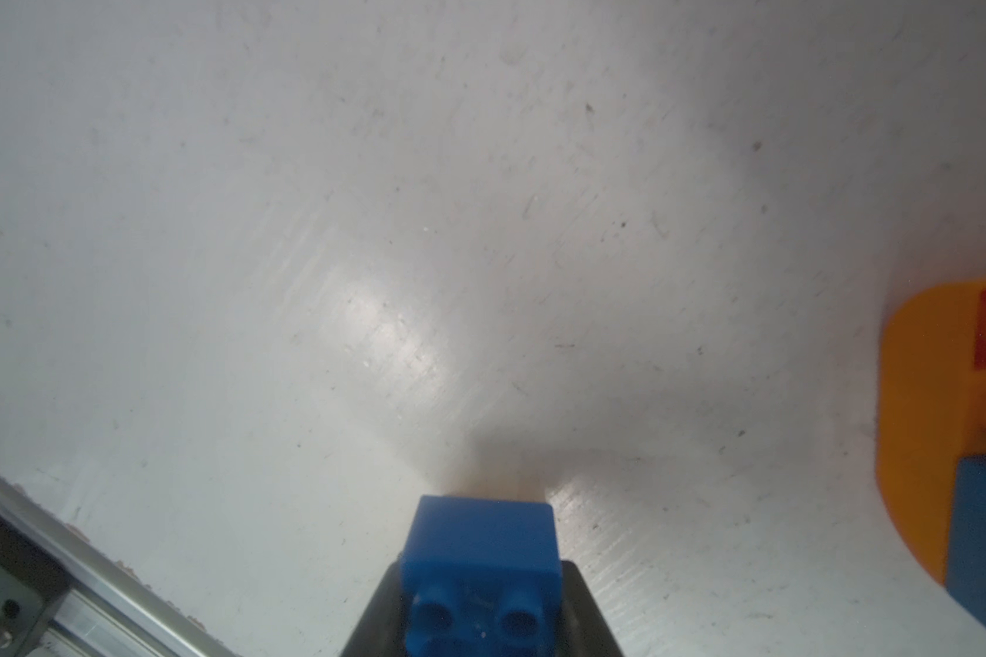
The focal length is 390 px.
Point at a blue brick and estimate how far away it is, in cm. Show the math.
Pixel: (480, 562)
Edges: (406, 593), (561, 593)
Size in pixels = 561 − 406 = 155 px
Actual size ≈ 3.0 cm
Distance = focal length × actual size ÷ size in pixels = 390 × 3.0 ÷ 155 = 7.5 cm
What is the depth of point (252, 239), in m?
0.099
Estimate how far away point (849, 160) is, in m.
0.078
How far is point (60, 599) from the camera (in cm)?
14.0
